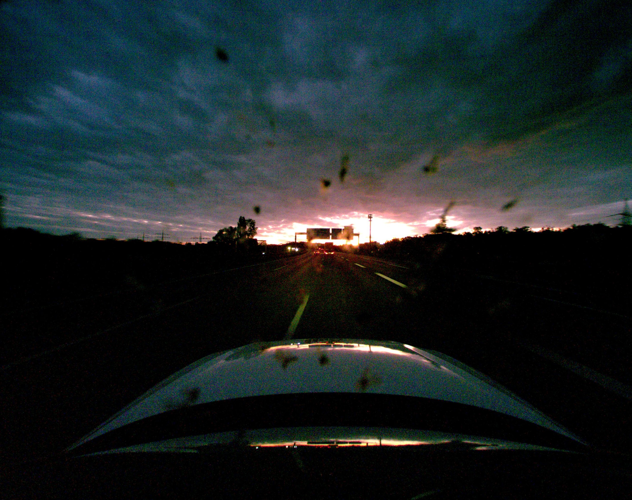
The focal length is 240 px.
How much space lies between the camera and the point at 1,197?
34714mm

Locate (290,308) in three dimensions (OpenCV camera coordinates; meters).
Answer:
(-0.80, 1.57, 6.33)

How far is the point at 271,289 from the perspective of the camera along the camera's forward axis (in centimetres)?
969

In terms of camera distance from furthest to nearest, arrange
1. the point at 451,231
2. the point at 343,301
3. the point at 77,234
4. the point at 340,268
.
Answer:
the point at 77,234
the point at 451,231
the point at 340,268
the point at 343,301

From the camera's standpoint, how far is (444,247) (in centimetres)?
3439

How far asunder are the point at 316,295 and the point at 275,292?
1739 millimetres

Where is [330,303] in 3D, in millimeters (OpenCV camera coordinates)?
(284, 1549, 6801)

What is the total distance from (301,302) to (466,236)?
3333 centimetres

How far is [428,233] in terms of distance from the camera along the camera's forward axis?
1462 inches

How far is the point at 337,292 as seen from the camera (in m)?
8.49

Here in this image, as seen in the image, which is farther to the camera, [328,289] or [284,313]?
[328,289]

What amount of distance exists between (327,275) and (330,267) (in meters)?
6.47

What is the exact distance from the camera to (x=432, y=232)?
35479 mm

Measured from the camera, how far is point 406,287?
938 cm

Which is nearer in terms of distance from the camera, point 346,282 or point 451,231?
point 346,282

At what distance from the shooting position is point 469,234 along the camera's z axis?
34342 mm

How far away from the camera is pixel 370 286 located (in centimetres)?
974

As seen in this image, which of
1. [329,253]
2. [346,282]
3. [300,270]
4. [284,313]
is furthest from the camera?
[329,253]

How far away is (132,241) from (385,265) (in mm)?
50421

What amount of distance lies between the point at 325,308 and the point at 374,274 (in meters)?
9.13

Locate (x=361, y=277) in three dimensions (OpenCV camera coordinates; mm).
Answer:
(2354, 1598, 13399)

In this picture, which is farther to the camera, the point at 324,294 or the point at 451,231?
the point at 451,231

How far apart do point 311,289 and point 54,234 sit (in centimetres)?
4686
